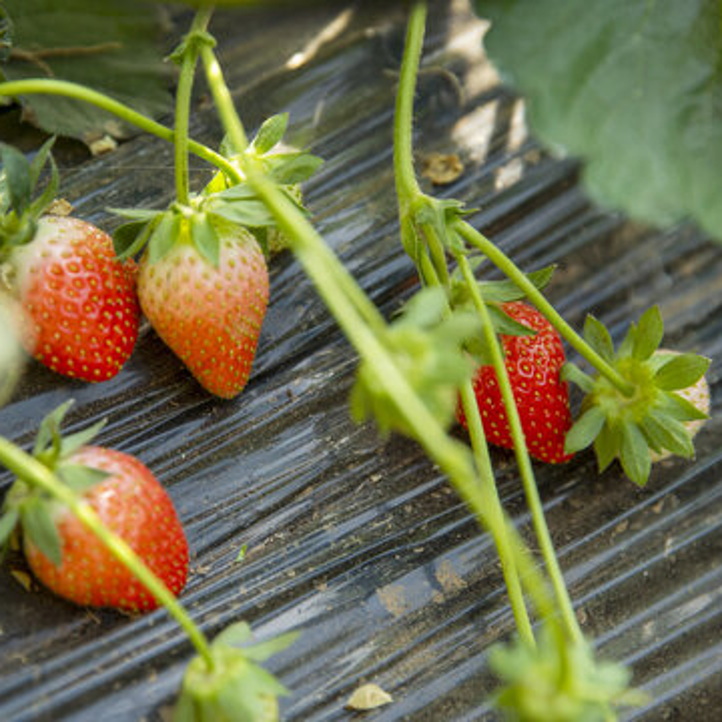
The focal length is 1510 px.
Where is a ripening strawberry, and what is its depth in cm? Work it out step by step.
Position in the image: (209, 307)
Endpoints: (185, 237), (225, 398)
Size in the image = sqrt((225 - 185)**2 + (398 - 237)**2) = 166 px
Physical size ~ 3.8 cm
Depth = focal length * physical size / size in the image = 1510 * 3.8 / 166 = 34.6 cm
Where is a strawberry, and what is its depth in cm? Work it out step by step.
Position in the image: (79, 542)
Endpoints: (19, 478), (183, 586)
Size in the image = sqrt((183 - 19)**2 + (586 - 478)**2) = 196 px
Physical size ~ 4.1 cm
Depth = focal length * physical size / size in the image = 1510 * 4.1 / 196 = 31.6 cm
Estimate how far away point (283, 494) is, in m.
0.364
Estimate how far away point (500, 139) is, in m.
0.426
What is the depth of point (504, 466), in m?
0.375
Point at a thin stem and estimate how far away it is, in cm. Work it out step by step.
Position in the image: (374, 347)
Endpoints: (201, 51), (550, 616)
Size in the image = sqrt((550 - 201)**2 + (616 - 51)**2) = 664 px
Physical size ~ 11.6 cm
Depth = focal length * physical size / size in the image = 1510 * 11.6 / 664 = 26.4 cm
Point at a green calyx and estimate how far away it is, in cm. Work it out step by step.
Position in the image: (219, 203)
Endpoints: (119, 257), (311, 155)
Size in the image = sqrt((311 - 119)**2 + (257 - 155)**2) = 217 px
Physical size ~ 4.9 cm
Depth = focal length * physical size / size in the image = 1510 * 4.9 / 217 = 34.1 cm
